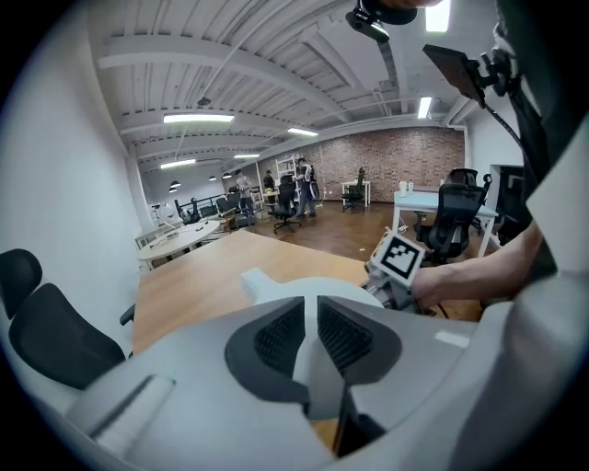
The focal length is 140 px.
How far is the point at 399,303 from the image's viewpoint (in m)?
0.166
